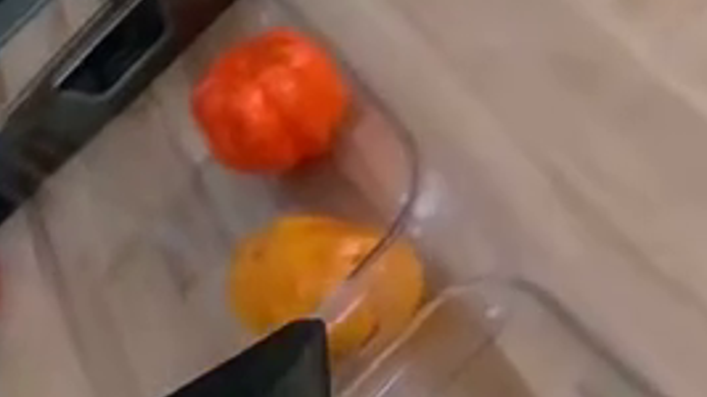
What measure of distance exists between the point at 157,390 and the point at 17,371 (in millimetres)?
126

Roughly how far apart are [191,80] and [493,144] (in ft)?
0.82

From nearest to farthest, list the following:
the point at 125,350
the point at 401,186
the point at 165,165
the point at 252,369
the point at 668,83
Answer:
the point at 252,369
the point at 668,83
the point at 401,186
the point at 125,350
the point at 165,165

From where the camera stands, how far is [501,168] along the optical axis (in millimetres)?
413

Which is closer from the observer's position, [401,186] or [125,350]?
[401,186]

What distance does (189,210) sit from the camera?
0.54 m

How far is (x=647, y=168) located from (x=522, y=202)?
61 millimetres

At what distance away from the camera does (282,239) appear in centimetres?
38.6

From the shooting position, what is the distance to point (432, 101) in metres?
0.46

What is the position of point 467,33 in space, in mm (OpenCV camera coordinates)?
(63, -90, 467)

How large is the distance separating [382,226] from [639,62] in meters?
0.15

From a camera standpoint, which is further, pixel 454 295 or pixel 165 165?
pixel 165 165

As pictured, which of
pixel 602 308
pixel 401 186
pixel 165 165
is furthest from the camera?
pixel 165 165

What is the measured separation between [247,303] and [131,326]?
0.16 m

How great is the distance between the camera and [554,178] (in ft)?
1.28

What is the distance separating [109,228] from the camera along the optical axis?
0.57 metres

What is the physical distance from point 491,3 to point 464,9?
0.02m

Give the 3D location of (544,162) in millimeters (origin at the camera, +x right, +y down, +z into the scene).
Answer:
(91, -17, 399)

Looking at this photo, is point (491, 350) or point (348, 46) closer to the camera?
point (491, 350)

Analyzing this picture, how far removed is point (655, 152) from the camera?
366mm

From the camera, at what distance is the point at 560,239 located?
37.6cm

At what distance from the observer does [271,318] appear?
1.224 ft

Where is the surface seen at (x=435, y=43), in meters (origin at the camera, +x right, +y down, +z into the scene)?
(0.047, -0.086, 0.476)
